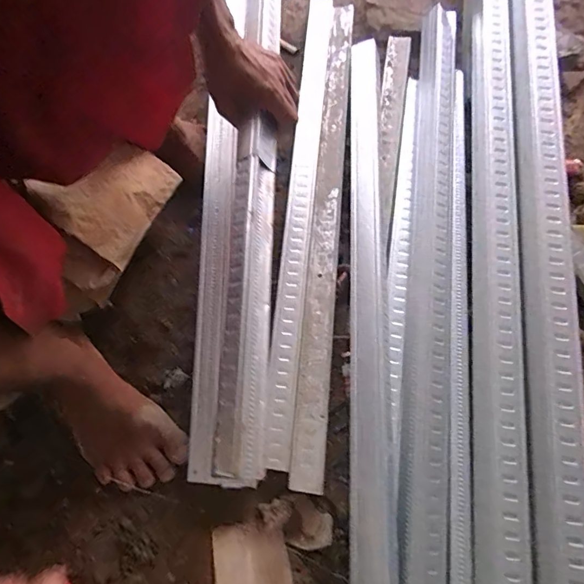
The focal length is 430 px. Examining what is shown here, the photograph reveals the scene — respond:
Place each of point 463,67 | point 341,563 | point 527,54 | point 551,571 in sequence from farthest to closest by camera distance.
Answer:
point 463,67 → point 527,54 → point 341,563 → point 551,571

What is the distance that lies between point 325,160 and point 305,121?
0.079 meters

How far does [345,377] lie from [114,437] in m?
0.270

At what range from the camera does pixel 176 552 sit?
1.435 ft

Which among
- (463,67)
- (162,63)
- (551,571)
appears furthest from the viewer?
(463,67)

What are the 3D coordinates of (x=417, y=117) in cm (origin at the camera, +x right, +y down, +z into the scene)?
(17.7, -24.8, 63.2)

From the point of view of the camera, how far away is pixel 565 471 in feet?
1.245

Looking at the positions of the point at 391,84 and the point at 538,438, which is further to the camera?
the point at 391,84

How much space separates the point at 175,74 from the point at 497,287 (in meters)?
0.372

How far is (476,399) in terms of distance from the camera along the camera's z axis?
17.60 inches

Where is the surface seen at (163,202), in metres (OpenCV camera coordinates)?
(-0.164, -0.114, 0.544)

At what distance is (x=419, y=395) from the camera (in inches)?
18.29

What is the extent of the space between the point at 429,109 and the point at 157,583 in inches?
26.13

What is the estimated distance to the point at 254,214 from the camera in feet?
1.420

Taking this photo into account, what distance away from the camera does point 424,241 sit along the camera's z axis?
0.541 meters

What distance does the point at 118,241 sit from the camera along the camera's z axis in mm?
481

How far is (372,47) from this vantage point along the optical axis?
2.180ft

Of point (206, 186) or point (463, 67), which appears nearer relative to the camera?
point (206, 186)

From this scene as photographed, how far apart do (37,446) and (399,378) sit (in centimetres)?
41.8

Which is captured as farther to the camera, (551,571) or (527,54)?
(527,54)

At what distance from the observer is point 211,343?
0.490m

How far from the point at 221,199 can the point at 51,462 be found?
367 millimetres

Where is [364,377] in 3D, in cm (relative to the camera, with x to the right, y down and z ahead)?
(7.7, 9.2, 46.7)
